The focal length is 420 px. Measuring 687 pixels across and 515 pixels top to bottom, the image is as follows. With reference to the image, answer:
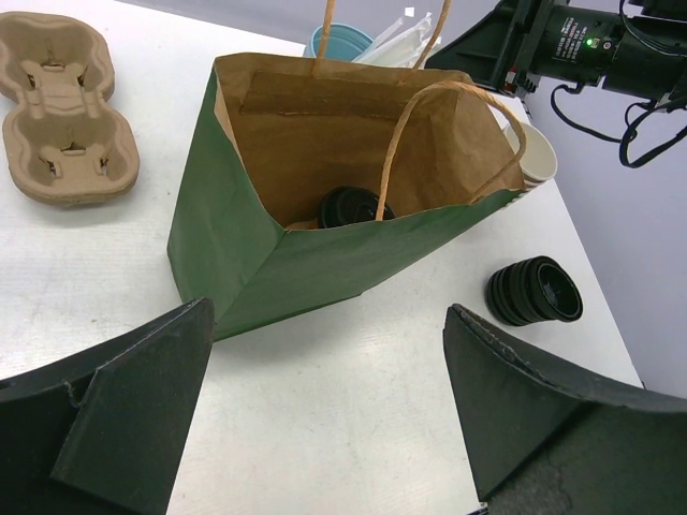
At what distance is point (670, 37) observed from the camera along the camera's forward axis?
1.041 feet

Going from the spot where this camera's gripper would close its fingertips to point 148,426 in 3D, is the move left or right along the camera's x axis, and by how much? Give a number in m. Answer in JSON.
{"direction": "left", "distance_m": 0.042}

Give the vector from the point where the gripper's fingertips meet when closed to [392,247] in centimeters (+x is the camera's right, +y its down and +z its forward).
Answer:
(4.2, -2.8, 15.7)

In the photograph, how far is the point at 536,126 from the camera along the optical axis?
0.945 m

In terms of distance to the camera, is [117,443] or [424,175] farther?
[424,175]

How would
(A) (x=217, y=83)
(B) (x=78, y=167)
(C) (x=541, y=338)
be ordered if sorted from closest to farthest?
(A) (x=217, y=83) → (B) (x=78, y=167) → (C) (x=541, y=338)

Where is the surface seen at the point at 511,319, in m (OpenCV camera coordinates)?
(0.244, 0.081, 0.602)

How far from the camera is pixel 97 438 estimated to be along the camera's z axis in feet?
0.264

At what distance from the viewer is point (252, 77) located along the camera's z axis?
26.2 centimetres

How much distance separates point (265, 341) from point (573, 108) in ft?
2.647

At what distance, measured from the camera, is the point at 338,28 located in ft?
1.601

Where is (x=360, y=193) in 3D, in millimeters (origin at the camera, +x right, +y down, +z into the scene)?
(19, -69, 425)

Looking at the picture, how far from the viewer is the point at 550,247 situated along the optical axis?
0.755 m

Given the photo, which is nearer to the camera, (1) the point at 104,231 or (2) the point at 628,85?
(2) the point at 628,85

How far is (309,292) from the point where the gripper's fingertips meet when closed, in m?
0.220

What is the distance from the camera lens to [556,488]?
0.071 metres

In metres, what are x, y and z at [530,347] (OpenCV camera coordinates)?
(0.045, 0.020, 0.100)

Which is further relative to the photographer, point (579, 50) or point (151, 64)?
point (151, 64)

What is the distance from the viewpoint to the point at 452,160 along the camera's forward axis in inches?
14.54

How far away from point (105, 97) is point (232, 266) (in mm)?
289

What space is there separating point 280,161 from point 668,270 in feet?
2.369

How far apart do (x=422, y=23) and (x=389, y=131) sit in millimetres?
155

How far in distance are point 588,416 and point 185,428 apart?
107 millimetres

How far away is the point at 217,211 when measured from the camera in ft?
0.908

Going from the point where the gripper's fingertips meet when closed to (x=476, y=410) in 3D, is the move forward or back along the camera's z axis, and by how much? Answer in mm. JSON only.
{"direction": "back", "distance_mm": 37}

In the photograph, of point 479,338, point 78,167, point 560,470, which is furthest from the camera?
point 78,167

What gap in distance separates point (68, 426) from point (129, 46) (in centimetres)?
59.1
